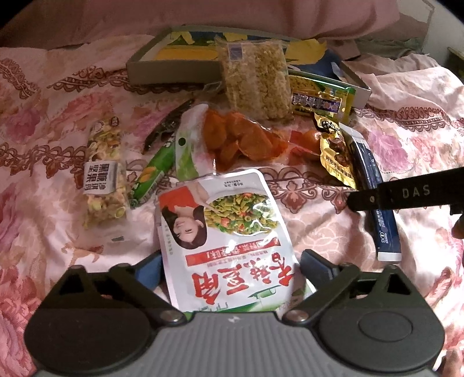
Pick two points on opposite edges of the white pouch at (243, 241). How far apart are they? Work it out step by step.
True size ≈ 9.3 cm
Edge pixels: (162, 254), (289, 235)
Apparent size = √((289 - 162)² + (254 - 235)²) = 128 px
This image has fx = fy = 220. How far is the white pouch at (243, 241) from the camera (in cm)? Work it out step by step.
Depth = focal length × true size / apparent size = 220 × 9.3 / 128 = 16.0 cm
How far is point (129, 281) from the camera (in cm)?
7.8
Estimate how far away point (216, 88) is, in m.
0.23
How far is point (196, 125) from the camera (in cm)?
20.0
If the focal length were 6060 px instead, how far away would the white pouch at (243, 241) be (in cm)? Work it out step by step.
Depth = focal length × true size / apparent size = 6060 × 9.3 / 128 = 440.3 cm
